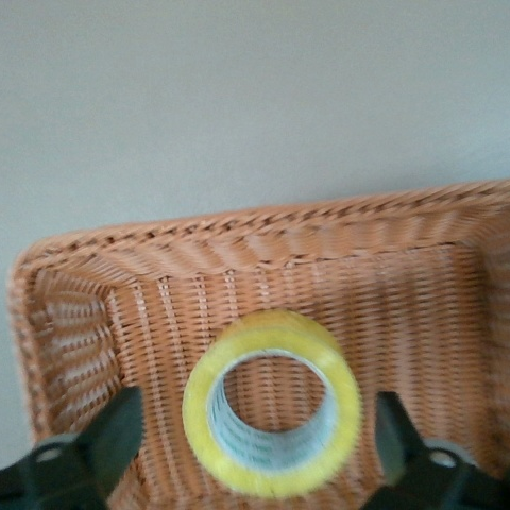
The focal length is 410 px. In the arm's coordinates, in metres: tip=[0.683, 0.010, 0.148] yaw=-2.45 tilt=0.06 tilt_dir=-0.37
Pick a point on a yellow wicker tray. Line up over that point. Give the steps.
Yellow wicker tray: pixel (448, 291)
Spot straight below the gripper: (274, 356)
Gap right in the picture ~ 0.124 m
Gap up in the picture ~ 0.032 m
Picture right, in the arm's axes = (cos(yaw), sin(yaw)) = (cos(-2.45), sin(-2.45)) = (-0.770, -0.638)
Picture up, in the arm's axes = (-sin(yaw), cos(yaw)) = (0.638, -0.770)
Move = gap right * picture right + gap up * picture up = 0.124 * (-0.770, -0.638) + 0.032 * (0.638, -0.770) = (-0.075, -0.104) m
Goal = tip + move = (0.683, 0.010) + (-0.075, -0.104) = (0.608, -0.094) m
Length of the move = sqrt((-0.075)**2 + (-0.104)**2) = 0.128 m
Lined up before the move (within 0.02 m)? 0.128 >= 0.02, so no
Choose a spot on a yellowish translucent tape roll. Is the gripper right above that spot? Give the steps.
Yellowish translucent tape roll: pixel (257, 462)
Spot straight below the gripper: (274, 356)
Gap right in the picture ~ -0.013 m
Gap up in the picture ~ -0.076 m
Picture right, in the arm's axes = (cos(yaw), sin(yaw)) = (cos(-2.45), sin(-2.45)) = (-0.770, -0.638)
Picture up, in the arm's axes = (-sin(yaw), cos(yaw)) = (0.638, -0.770)
Move = gap right * picture right + gap up * picture up = -0.013 * (-0.770, -0.638) + (-0.076) * (0.638, -0.770) = (-0.038, 0.067) m
Goal = tip + move = (0.683, 0.010) + (-0.038, 0.067) = (0.645, 0.077) m
Length of the move = sqrt((-0.038)**2 + 0.067**2) = 0.077 m
Lined up (within 0.02 m)? 0.077 >= 0.02, so no
